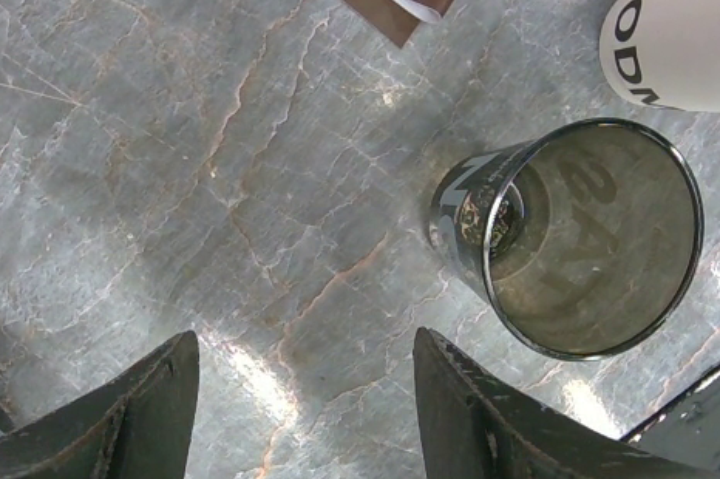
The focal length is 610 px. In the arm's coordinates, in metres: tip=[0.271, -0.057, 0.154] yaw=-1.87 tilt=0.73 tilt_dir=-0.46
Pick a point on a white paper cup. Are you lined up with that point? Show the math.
White paper cup: at (696, 40)
Spot straight below the gripper: (265, 257)
Error right in the image: about 0.163 m
Error up in the image: about 0.091 m
Image right, in the arm's axes = (cos(yaw), sin(yaw)) = (cos(-1.87), sin(-1.87)) = (-0.295, -0.956)
Image up, in the arm's axes = (-sin(yaw), cos(yaw)) = (0.956, -0.295)
Move = error right * image right + error up * image up = 0.163 * (-0.295, -0.956) + 0.091 * (0.956, -0.295) = (0.039, -0.183) m
New position = tip + move = (0.271, -0.057) + (0.039, -0.183) = (0.310, -0.240) m
Distance to move = sqrt(0.039^2 + (-0.183)^2) = 0.187 m
Lined up (within 0.02 m)? 0.187 >= 0.02, so no
